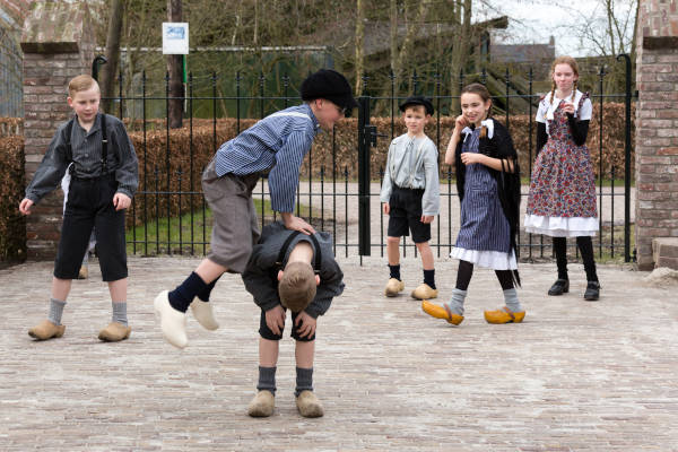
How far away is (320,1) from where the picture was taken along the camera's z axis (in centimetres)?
4130

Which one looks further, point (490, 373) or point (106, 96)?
point (106, 96)

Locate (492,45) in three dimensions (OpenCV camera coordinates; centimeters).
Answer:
(363, -428, 3900)

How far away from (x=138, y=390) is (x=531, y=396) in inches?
76.6

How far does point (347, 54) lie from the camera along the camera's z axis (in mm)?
41026

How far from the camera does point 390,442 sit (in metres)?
6.83

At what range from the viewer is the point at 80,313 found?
38.1 ft

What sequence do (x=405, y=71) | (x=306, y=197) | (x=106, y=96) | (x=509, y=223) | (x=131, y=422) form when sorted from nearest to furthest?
1. (x=131, y=422)
2. (x=509, y=223)
3. (x=106, y=96)
4. (x=306, y=197)
5. (x=405, y=71)

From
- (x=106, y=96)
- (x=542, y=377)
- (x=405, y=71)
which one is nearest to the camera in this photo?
(x=542, y=377)

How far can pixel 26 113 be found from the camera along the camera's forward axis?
1550 centimetres

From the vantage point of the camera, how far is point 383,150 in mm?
33415

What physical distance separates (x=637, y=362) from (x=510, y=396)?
1449mm

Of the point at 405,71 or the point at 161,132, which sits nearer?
the point at 161,132

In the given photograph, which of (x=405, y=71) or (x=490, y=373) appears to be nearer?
(x=490, y=373)

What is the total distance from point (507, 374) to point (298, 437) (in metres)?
2.13

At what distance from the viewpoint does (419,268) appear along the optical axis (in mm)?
15385

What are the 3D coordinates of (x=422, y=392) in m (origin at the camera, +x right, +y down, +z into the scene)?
(0.41, 0.83, 8.15)

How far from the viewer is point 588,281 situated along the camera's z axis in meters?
12.5

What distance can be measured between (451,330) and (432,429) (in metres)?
3.58

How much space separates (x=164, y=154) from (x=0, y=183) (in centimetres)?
737

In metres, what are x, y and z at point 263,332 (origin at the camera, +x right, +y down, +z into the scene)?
(-0.34, 0.49, 7.54)

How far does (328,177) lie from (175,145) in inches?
471

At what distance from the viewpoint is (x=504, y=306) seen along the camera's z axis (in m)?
11.4
